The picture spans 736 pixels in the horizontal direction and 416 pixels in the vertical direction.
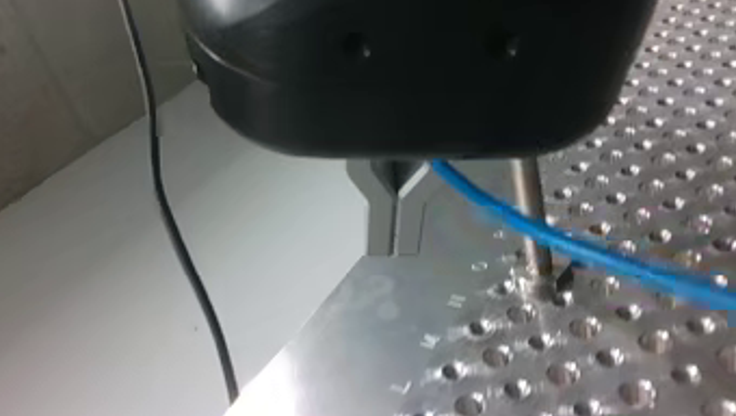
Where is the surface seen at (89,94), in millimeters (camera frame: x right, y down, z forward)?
(-1056, -432, 2470)

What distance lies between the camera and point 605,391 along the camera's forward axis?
18.4 centimetres

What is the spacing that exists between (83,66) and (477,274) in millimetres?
2520

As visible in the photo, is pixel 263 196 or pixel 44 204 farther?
pixel 44 204

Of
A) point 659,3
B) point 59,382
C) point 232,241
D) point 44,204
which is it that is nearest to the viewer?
point 659,3

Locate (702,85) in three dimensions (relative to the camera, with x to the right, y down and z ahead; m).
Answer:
(0.153, -0.056, 0.309)

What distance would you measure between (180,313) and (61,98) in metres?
1.310

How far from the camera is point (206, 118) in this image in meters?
2.524

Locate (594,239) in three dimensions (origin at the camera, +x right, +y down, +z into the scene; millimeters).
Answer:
(80, 11, 237)

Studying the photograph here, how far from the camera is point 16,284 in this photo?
1.780m

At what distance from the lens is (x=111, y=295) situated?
5.269 ft

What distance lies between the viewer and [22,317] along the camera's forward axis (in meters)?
1.632

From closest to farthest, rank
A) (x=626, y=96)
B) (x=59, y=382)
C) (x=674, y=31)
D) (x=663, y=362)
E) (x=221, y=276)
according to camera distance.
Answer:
(x=663, y=362)
(x=626, y=96)
(x=674, y=31)
(x=59, y=382)
(x=221, y=276)

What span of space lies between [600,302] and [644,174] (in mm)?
74

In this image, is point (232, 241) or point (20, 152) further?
point (20, 152)

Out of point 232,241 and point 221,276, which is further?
point 232,241

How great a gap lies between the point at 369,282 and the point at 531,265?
0.061m

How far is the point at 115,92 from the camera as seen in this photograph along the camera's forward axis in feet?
8.399

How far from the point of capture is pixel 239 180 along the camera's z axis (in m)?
2.008

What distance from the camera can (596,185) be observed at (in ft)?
0.872

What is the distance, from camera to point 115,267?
171.4cm

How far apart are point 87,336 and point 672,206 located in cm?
148.5

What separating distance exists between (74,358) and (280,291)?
473 mm
